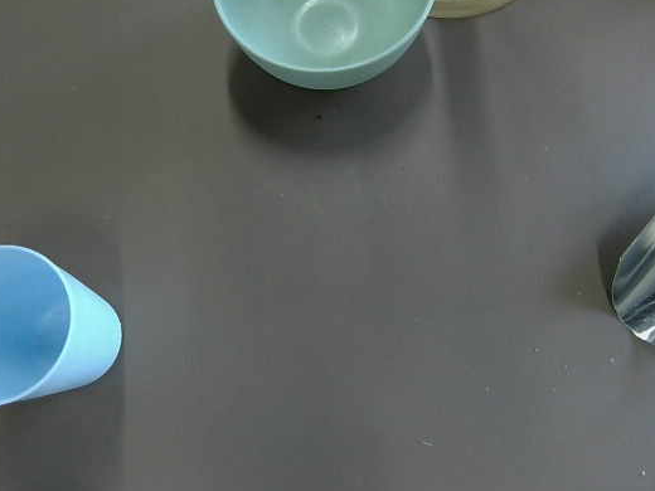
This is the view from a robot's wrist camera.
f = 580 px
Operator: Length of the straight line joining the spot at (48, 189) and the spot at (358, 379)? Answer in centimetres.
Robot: 23.4 cm
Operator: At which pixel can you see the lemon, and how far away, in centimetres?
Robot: No lemon in view, so I can't say.
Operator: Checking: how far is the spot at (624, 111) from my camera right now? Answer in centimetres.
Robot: 37.3 cm
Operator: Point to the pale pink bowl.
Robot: I can't see the pale pink bowl here.
